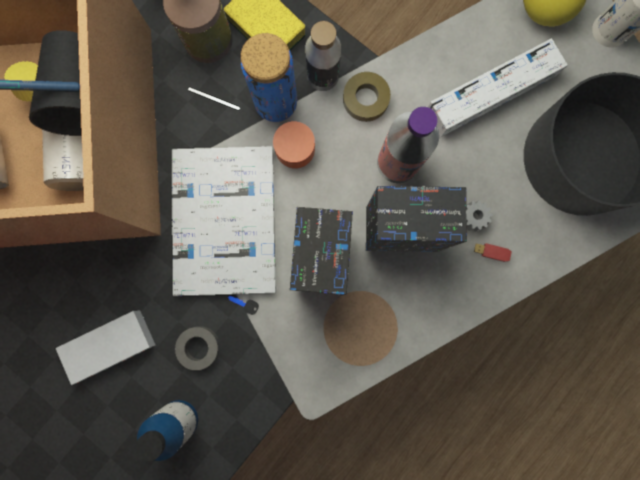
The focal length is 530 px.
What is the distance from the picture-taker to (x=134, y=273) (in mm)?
736

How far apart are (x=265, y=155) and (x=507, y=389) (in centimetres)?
95.1

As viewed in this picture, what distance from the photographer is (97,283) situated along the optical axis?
73.5 centimetres

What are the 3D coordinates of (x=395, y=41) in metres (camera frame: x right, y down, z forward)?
(0.203, -0.533, 1.428)

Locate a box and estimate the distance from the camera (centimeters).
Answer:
(497, 86), 72.2 centimeters

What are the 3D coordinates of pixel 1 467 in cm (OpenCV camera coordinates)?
(-42.5, 30.4, 71.1)

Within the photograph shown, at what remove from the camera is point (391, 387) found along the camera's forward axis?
1.340 m

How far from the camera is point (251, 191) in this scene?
0.732m

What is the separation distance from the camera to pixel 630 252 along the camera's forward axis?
1.372 meters

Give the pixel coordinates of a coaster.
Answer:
[360,328]

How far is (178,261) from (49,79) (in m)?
0.269

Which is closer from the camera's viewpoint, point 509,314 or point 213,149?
point 213,149

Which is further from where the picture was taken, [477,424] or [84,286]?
[477,424]

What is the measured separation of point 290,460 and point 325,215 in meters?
0.940

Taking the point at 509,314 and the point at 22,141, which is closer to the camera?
the point at 22,141

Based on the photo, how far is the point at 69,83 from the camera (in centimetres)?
60.8

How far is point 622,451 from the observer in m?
1.324

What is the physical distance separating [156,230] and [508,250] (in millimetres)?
481

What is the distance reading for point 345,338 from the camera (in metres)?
0.722
